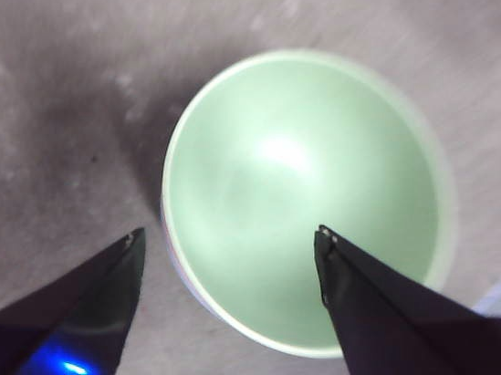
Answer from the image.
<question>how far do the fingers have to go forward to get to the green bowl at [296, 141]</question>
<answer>~17.9 centimetres.</answer>
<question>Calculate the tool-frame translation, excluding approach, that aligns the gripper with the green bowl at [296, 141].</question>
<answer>4.9 centimetres right and 2.6 centimetres down.</answer>
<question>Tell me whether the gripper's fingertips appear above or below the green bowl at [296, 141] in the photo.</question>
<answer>Below.</answer>
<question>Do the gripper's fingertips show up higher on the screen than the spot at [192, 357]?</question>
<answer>Yes.</answer>
